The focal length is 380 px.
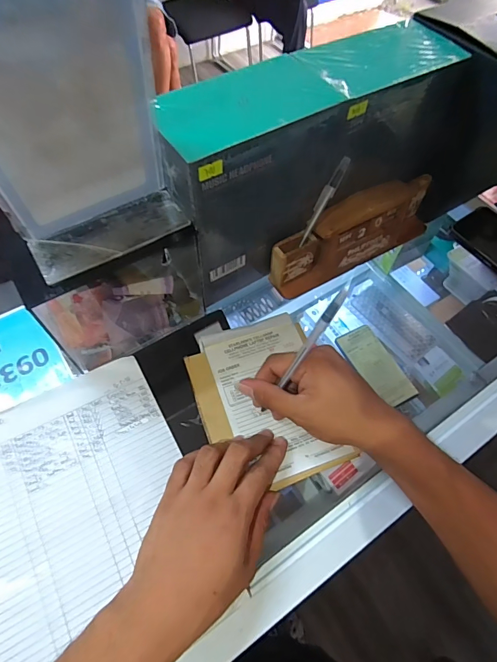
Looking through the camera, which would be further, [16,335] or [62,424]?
[16,335]

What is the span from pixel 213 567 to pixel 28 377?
0.900 feet

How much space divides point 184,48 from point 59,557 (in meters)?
2.630

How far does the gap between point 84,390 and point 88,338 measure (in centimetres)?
5.2

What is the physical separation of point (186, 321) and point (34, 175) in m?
0.214

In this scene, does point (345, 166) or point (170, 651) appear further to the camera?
point (345, 166)

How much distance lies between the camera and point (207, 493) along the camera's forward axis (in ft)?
0.995

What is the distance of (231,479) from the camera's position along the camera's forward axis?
0.309 m

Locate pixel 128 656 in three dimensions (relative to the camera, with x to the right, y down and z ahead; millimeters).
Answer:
(-77, 210, 247)

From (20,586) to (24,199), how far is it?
0.303 meters

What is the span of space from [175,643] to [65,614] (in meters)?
0.101

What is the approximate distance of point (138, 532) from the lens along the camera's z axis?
33.0cm

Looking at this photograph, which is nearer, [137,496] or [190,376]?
[137,496]

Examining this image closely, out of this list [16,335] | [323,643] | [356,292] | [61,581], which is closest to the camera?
[61,581]

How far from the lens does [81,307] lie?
1.212ft

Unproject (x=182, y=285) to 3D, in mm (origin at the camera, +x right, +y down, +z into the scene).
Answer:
(-79, -54, 456)

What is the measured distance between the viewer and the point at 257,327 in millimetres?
432

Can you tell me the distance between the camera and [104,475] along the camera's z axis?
350 millimetres

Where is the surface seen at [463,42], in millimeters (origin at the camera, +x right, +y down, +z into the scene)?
(217, -291, 387)

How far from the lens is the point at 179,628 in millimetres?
262

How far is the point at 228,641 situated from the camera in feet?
0.980

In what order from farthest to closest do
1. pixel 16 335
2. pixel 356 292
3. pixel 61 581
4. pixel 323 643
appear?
pixel 323 643, pixel 356 292, pixel 16 335, pixel 61 581

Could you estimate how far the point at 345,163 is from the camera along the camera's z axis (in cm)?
37.9
